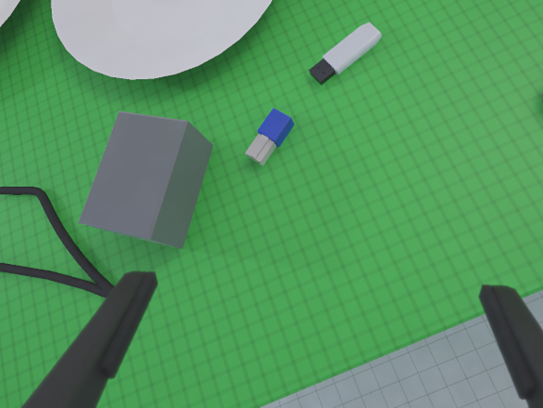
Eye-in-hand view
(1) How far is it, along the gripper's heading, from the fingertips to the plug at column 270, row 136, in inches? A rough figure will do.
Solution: 6 inches or so.
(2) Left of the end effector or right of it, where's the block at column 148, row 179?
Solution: My answer: left.
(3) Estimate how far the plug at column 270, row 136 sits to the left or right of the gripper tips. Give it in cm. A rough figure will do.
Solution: For the plug at column 270, row 136: 3 centimetres to the left.
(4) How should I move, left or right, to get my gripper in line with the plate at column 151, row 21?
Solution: Easy: left.
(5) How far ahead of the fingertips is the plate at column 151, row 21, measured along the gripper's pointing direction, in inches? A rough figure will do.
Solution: The plate at column 151, row 21: 9 inches.
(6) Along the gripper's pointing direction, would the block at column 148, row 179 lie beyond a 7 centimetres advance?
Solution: yes
